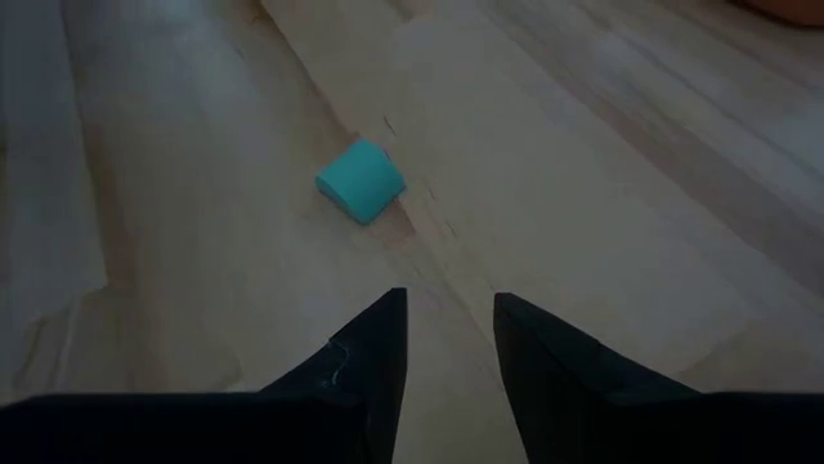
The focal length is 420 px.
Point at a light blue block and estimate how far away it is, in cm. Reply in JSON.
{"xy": [358, 181], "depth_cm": 19.3}
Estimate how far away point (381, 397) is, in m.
0.07
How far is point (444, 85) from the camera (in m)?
0.24
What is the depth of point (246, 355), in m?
0.18
